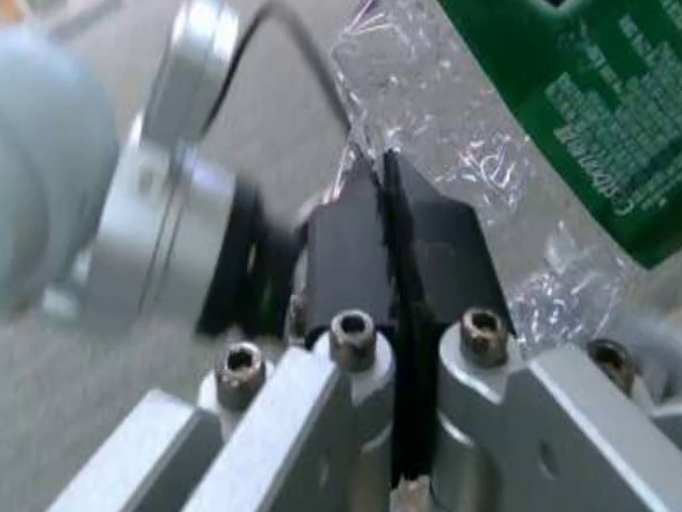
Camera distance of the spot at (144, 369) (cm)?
93.6
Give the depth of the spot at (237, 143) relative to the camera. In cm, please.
123.2
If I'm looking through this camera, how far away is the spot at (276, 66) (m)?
1.376
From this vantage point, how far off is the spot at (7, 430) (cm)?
97.2
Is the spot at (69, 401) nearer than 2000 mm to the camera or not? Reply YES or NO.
YES
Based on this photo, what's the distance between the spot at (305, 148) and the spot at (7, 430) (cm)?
65.4
